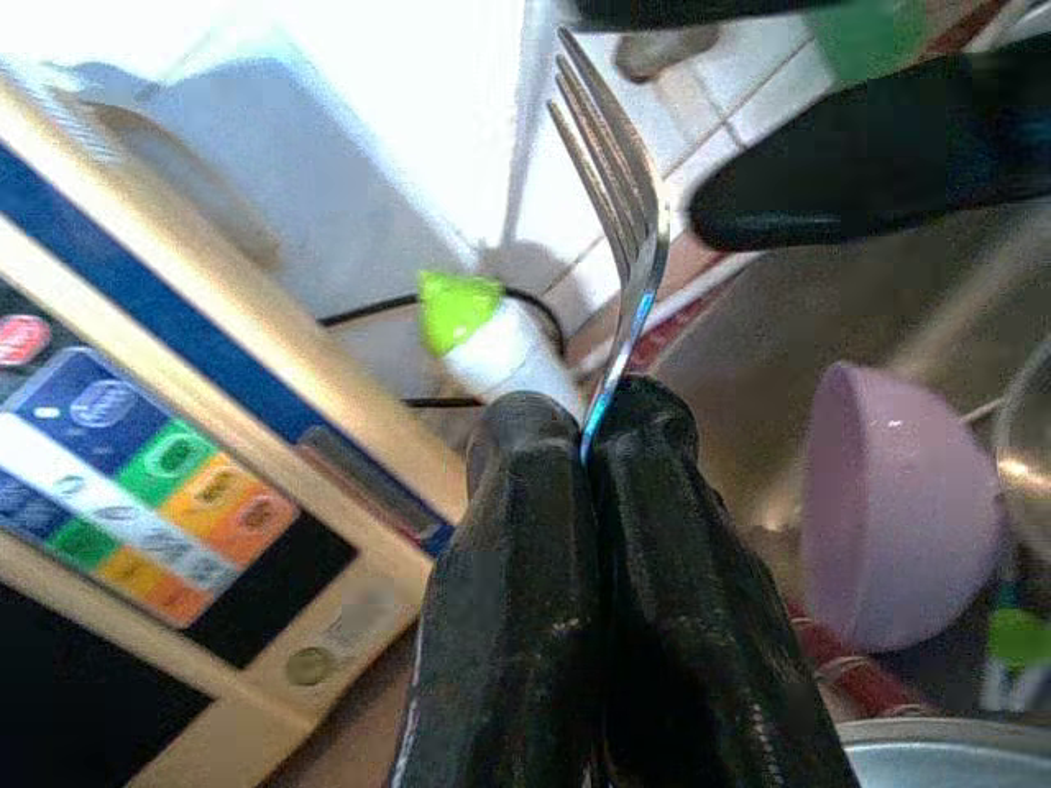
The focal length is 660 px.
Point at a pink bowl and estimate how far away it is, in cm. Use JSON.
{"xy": [904, 511], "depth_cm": 26.5}
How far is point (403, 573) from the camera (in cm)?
28.0
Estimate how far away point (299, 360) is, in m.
0.251
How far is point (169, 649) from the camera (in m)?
0.255
